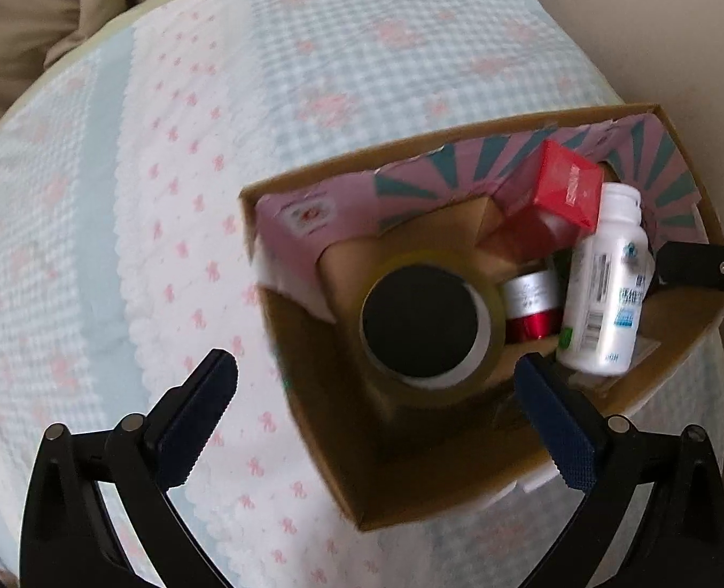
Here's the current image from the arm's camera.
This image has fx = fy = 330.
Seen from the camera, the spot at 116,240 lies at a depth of 9.2 inches.
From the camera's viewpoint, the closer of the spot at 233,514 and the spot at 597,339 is the spot at 597,339.
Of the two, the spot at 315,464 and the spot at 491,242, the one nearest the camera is the spot at 315,464.
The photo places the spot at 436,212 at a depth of 8.8 inches.
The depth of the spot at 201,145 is 9.5 inches.
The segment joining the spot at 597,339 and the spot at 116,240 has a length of 14.2 inches.
